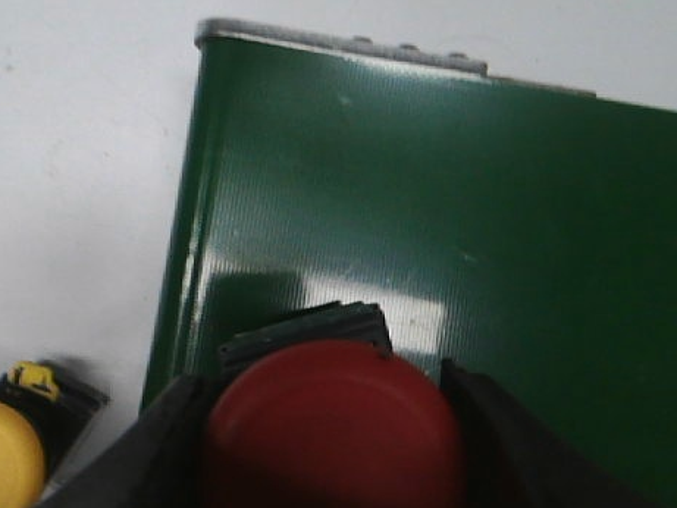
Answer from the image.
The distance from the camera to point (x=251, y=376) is 106 millimeters.
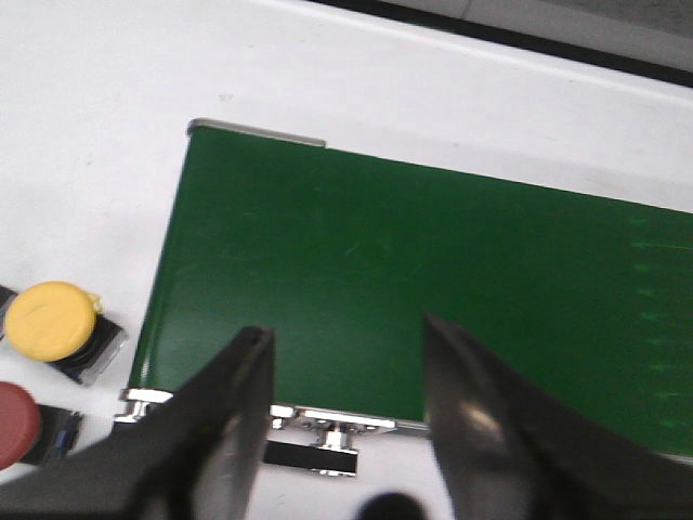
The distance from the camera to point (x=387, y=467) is 318 millimeters.
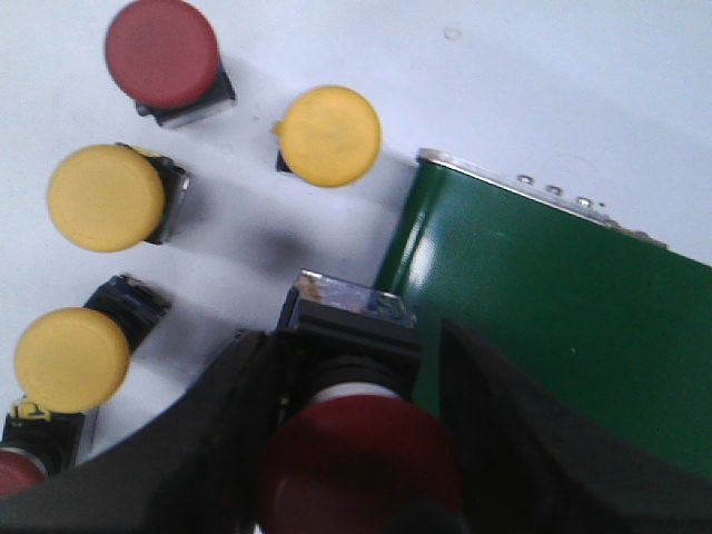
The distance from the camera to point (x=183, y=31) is 190 millimeters.
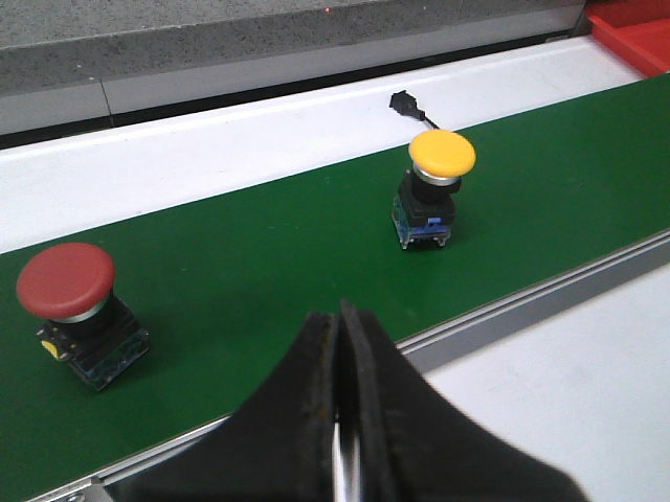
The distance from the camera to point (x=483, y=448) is 66 millimeters.
